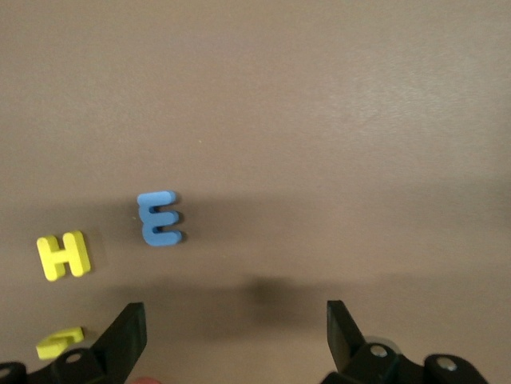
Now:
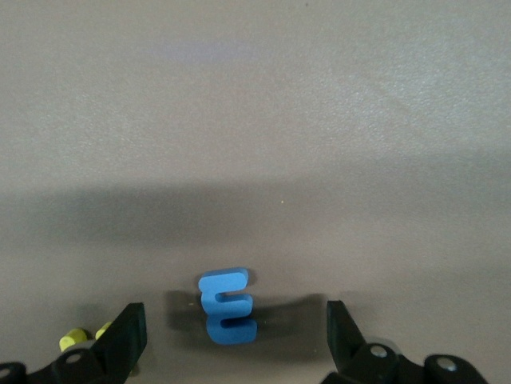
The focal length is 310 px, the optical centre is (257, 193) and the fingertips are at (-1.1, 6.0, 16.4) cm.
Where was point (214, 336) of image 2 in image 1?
[146, 238]
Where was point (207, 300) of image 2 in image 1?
[143, 212]
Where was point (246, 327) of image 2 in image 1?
[170, 232]
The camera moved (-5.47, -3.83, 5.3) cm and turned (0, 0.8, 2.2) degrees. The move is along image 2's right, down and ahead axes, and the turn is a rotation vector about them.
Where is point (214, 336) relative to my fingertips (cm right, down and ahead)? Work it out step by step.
In image 1: (146, 238)
Lens distortion: small
Corrected for the turn = (146, 238) rotated by (0, -0.8, -2.2) degrees = (143, 243)
Disparity in y = 243 - 336 = -93 px
Pixels from centre = 243 - 193 = 50 px
Depth = (focal length · move down - pixels from centre · move ahead) / disparity = (310 · (-3.83) - 50 · 5.3) / (-93) = (-1187.3 - 265) / (-93) = -1452.3 / (-93) = 15.6 cm
Right of the camera = (x - centre x) · depth / focal length = (214 - 257) · 15.6 / 310 = -2.2 cm
Down from the camera = (y - centre y) · depth / focal length = (336 - 193) · 15.6 / 310 = 7.2 cm
From the fingertips = (right, down, depth) - fingertips = (-2.2, 7.2, 15.6) - (-1.1, 6.0, 16.4) = (-1.1, 1.2, -0.8) cm
Between the fingers? maybe
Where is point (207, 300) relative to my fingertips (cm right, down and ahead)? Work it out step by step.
In image 1: (143, 212)
Lens distortion: small
Corrected for the turn = (143, 212) rotated by (0, -0.8, -2.2) degrees = (139, 217)
Disparity in y = 217 - 300 = -83 px
Pixels from centre = 217 - 193 = 24 px
Depth = (focal length · move down - pixels from centre · move ahead) / disparity = (310 · (-3.83) - 24 · 5.3) / (-83) = (-1187.3 - 127.2) / (-83) = -1314.5 / (-83) = 15.8 cm
Right of the camera = (x - centre x) · depth / focal length = (207 - 257) · 15.8 / 310 = -2.5 cm
Down from the camera = (y - centre y) · depth / focal length = (300 - 193) · 15.8 / 310 = 5.5 cm
From the fingertips = (right, down, depth) - fingertips = (-2.5, 5.5, 15.8) - (-1.1, 6.0, 16.4) = (-1.4, -0.5, -0.6) cm
Between the fingers? yes
